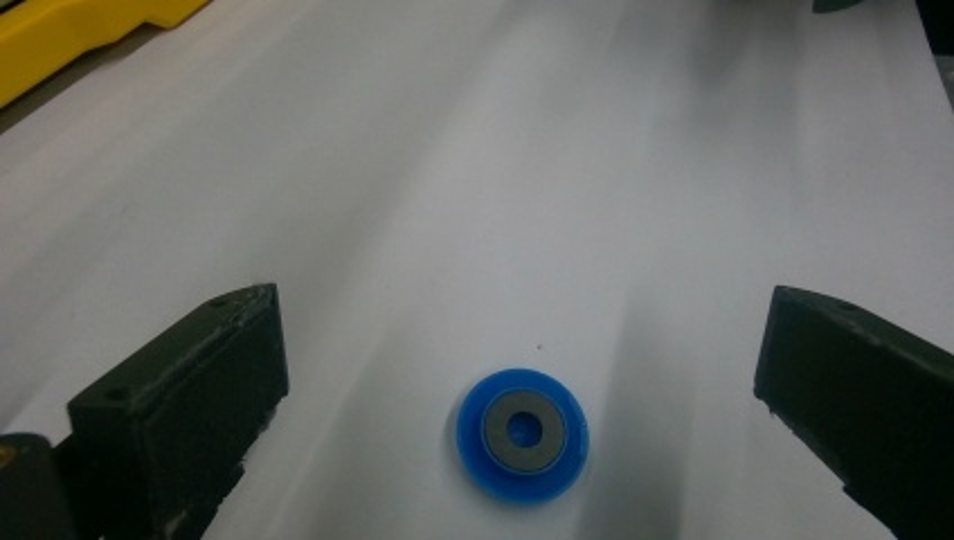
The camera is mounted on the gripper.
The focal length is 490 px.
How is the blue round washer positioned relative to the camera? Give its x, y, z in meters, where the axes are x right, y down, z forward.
(0.009, 0.046, 0.103)
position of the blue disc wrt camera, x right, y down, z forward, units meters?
(0.010, 0.034, 0.111)
